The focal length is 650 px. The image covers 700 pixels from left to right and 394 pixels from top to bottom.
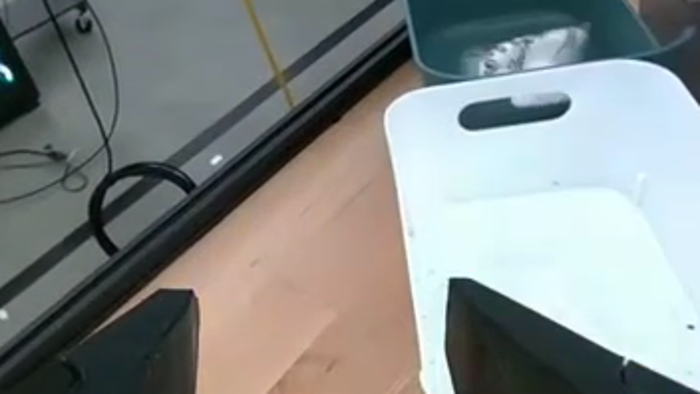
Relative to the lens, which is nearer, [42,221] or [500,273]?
[500,273]

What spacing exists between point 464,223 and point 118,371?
12.61 inches

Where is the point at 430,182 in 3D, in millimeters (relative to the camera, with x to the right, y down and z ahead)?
(43, -8, 368)

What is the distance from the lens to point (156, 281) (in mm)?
381

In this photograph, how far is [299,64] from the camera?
2.15m

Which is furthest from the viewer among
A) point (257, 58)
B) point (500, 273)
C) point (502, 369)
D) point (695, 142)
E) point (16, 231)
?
point (257, 58)

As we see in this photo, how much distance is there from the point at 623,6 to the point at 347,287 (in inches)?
10.03

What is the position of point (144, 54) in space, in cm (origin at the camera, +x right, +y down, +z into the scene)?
(-79.8, -55.1, 240.2)

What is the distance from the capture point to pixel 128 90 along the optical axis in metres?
2.21

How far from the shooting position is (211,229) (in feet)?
1.33

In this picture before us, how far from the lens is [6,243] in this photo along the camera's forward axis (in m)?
1.71

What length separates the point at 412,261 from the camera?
29.0 centimetres

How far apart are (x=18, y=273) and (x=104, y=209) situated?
1.063ft

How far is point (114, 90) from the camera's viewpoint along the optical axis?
2229 mm

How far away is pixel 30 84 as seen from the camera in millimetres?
2251

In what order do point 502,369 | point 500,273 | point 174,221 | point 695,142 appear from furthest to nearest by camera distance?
1. point 174,221
2. point 500,273
3. point 695,142
4. point 502,369

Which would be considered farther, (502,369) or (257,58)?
(257,58)

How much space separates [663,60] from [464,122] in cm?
10.4

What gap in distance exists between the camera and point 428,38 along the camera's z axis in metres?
0.51

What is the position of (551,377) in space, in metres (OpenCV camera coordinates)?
(0.023, 0.021, 0.078)

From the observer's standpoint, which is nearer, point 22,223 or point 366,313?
point 366,313

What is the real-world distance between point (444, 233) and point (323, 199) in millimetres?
83

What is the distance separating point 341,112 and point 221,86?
1.75 m
